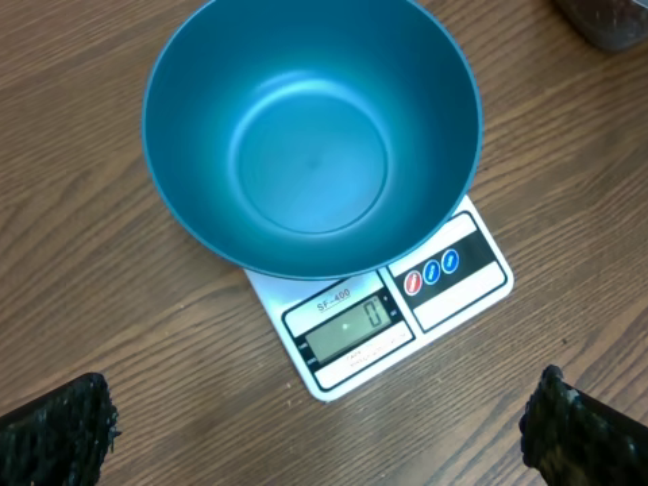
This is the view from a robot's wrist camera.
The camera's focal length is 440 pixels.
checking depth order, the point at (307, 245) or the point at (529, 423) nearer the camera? The point at (529, 423)
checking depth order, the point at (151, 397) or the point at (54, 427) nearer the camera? The point at (54, 427)
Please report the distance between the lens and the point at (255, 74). About 280 mm
